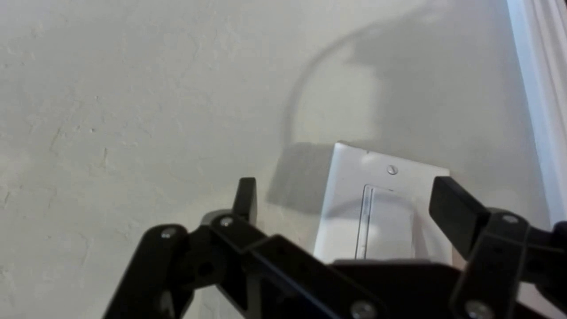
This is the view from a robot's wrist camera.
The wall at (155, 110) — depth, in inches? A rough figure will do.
9 inches
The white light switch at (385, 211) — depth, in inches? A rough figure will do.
8 inches
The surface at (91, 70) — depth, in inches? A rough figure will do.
10 inches
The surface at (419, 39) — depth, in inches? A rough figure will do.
12 inches
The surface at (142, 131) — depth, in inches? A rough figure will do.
9 inches
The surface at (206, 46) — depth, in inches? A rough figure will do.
11 inches
